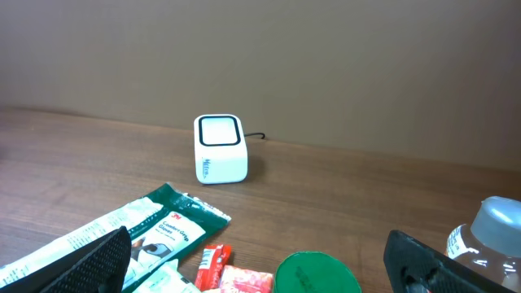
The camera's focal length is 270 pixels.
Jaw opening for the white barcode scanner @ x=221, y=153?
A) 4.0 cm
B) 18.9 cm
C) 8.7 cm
C

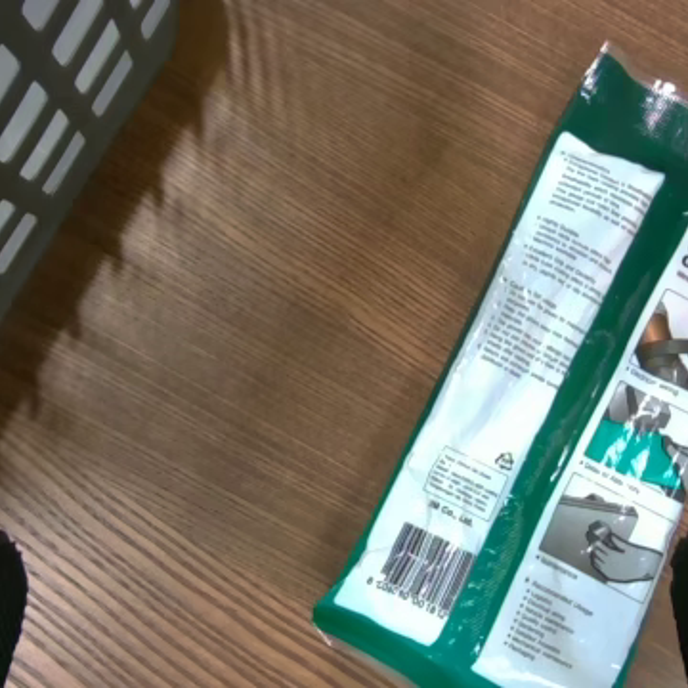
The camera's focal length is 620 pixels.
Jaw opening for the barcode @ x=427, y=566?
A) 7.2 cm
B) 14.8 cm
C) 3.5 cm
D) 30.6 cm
C

